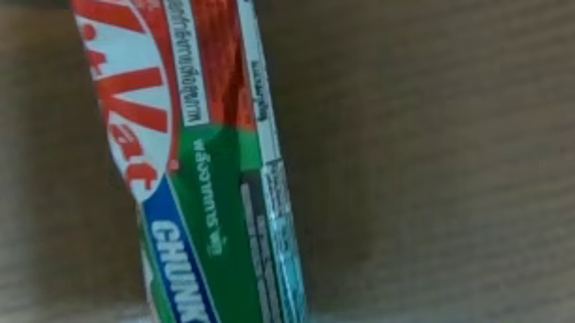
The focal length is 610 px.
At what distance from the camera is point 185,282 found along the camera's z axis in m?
0.092

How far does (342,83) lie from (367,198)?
2.3 cm

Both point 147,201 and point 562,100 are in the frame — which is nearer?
point 147,201

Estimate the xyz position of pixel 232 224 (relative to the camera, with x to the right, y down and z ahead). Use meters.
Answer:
(-0.008, 0.009, 0.090)

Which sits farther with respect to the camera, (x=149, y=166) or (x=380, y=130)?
(x=380, y=130)

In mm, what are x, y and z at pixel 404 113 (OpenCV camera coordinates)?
(22, -9, 119)

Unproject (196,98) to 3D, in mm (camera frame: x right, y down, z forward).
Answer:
(-13, -9, 89)

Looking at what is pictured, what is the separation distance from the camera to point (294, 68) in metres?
0.116

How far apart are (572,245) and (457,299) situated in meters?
0.025

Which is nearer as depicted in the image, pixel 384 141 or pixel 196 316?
pixel 196 316

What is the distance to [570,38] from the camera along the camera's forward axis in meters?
0.119

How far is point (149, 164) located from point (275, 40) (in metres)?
0.038

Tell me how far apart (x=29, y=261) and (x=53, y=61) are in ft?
0.129

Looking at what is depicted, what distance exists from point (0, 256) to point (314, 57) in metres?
0.072

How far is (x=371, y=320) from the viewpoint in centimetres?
12.3

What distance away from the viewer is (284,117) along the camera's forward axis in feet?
0.383

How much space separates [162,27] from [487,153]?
6.8 cm

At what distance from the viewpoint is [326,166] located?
0.119 meters

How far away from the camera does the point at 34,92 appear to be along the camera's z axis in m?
0.113

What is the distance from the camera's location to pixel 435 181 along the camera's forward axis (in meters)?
0.121

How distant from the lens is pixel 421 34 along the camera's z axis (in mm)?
117
